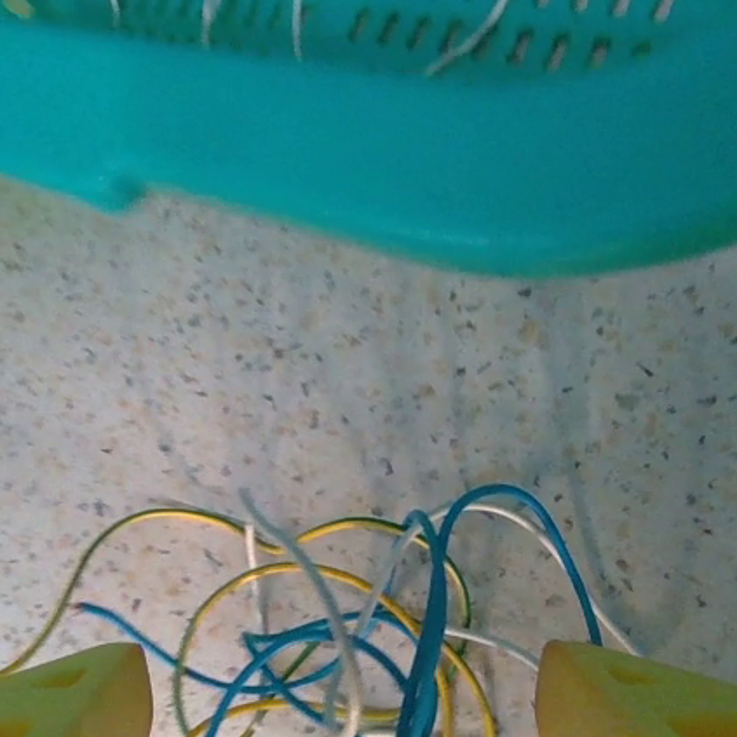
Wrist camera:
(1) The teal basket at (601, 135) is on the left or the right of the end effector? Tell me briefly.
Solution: To center on the teal basket at (601, 135), the arm must translate right.
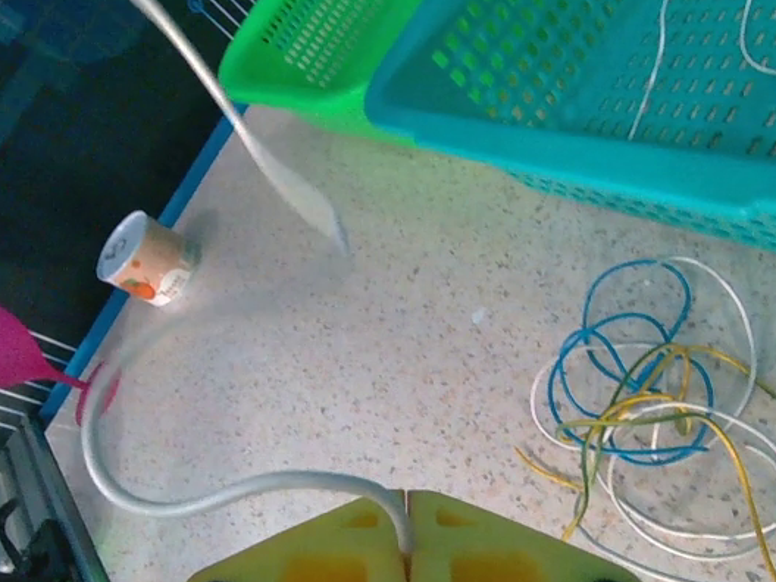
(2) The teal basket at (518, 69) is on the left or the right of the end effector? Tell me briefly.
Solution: To center on the teal basket at (518, 69), the arm must translate right.
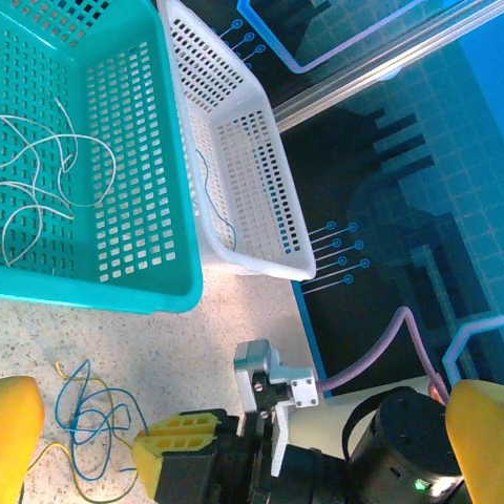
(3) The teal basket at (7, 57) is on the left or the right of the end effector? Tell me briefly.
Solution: To center on the teal basket at (7, 57), the arm must translate left.
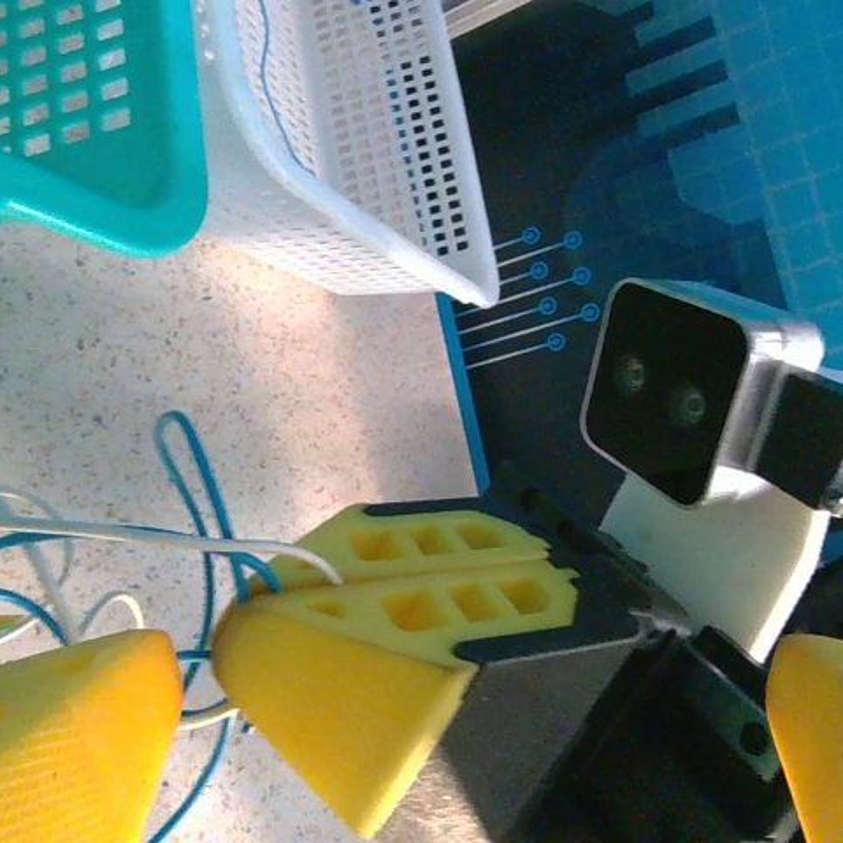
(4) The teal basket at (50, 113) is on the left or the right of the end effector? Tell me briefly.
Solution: To center on the teal basket at (50, 113), the arm must translate left.
